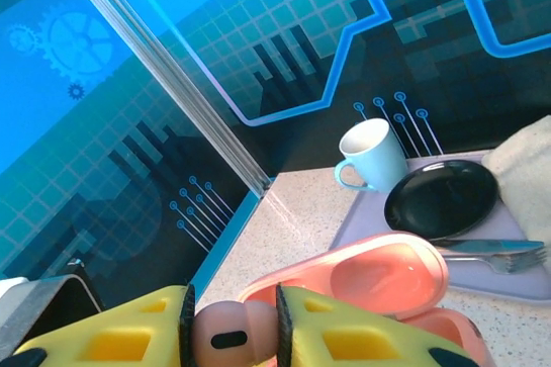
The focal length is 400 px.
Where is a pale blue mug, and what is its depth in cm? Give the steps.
Location: (370, 147)
Edge pixels: (369, 190), (376, 118)
Apparent size = sqrt((376 - 369)^2 + (190 - 118)^2) = 72 px
Real size: about 11.7 cm
Depth = focal length * real size / apparent size = 400 * 11.7 / 72 = 65.0 cm
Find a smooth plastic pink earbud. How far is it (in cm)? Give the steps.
Location: (235, 336)
Edge pixels: (193, 350), (276, 350)
Apparent size = 276 - 193 = 83 px
Real size: about 1.8 cm
Depth = focal length * real size / apparent size = 400 * 1.8 / 83 = 8.7 cm
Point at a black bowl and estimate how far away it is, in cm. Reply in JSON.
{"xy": [440, 201], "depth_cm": 55.6}
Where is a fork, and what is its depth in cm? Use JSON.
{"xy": [512, 263], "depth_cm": 43.4}
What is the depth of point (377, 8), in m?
0.536
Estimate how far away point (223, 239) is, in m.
0.881
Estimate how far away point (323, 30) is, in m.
0.604
